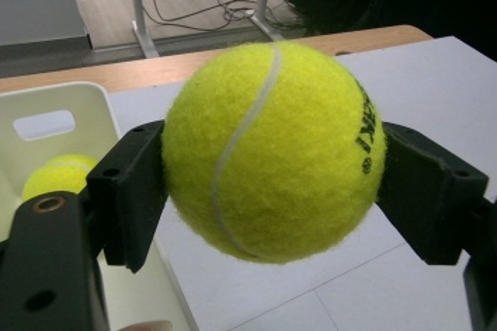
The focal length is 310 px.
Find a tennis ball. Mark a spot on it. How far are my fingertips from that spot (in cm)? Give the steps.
Where the fingertips would meet: pixel (263, 155), depth ~ 10.8 cm
Tennis ball: pixel (273, 139), depth ~ 7.7 cm
Ahead = object depth - fingertip depth = 7.7 - 10.8 = -3.1 cm
Right of the fingertips ~ 0.1 cm
Down from the fingertips ~ -0.3 cm
Distance = sqrt(ahead**2 + right**2 + down**2) = sqrt((-3.1)**2 + 0.1**2 + (-0.3)**2) = 3.1 cm
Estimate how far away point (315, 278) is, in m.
0.25
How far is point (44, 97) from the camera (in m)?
0.22
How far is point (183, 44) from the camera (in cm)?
181.3
